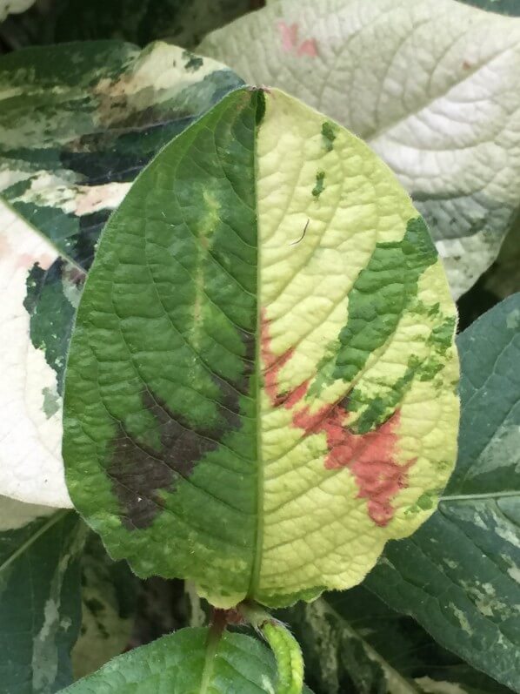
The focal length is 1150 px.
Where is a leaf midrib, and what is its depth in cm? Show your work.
Pixel: (258, 399)
Edges: (255, 110), (255, 594)
Apparent size = 594 - 110 = 484 px
Physical size ~ 9.3 cm
Distance from the camera = focal length * physical size / apparent size = 1150 * 9.3 / 484 = 22.1 cm
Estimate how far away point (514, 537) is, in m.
0.26
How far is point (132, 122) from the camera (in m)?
0.28
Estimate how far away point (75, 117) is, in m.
0.28
